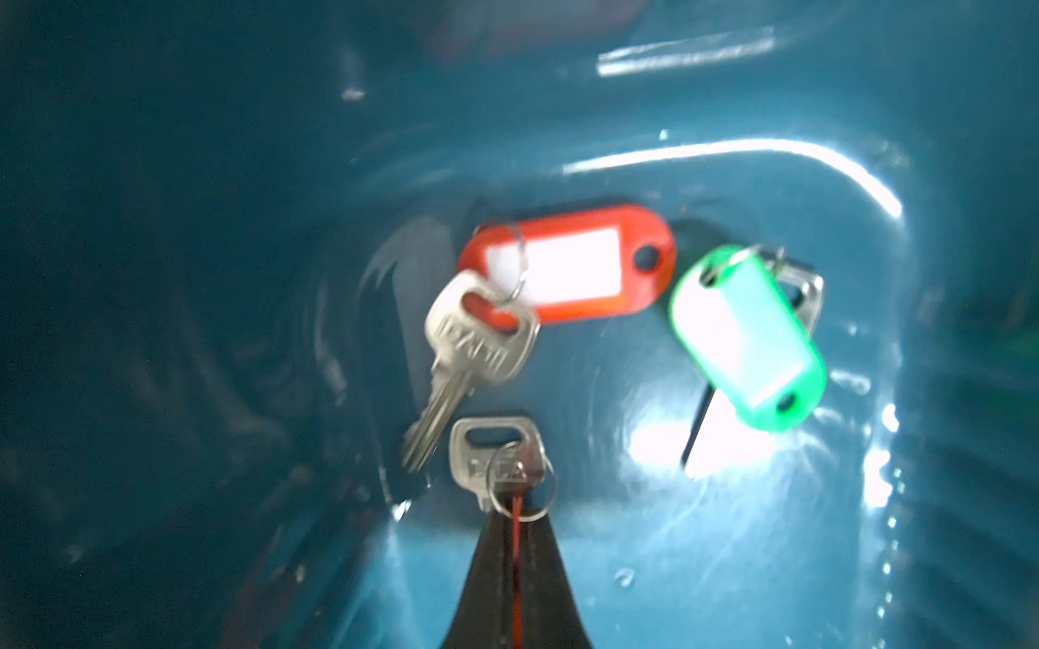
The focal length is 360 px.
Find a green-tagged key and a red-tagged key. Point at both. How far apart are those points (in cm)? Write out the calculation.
Green-tagged key: pixel (734, 320), depth ≈ 7.9 cm
Red-tagged key: pixel (600, 255), depth ≈ 8.0 cm
Difference in the image plane ≈ 3.2 cm
Depth difference = 8.0 − 7.9 = 0.1 cm
Total distance = √(difference in the image plane² + depth difference²) = √(3.2² + 0.1²) = 3.2 cm
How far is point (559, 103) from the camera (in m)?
0.076
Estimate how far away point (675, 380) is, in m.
0.089
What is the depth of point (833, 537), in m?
0.096
